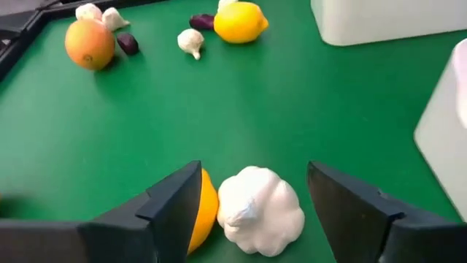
I need the approach-axis distance from the fingertips to the garlic bulb seen at (x=260, y=209). Reply in plain English.
23 millimeters or so.

What is the lateral distance, with direction, from the gripper tips to the garlic bulb seen at (x=260, y=209)? Reply in plain English.
5 millimeters right or so.

What is the up/down distance the TCP must travel in the tool frame to align with the garlic bulb seen at (x=260, y=209)? Reply in plain English.
37 millimeters down relative to the gripper axis.

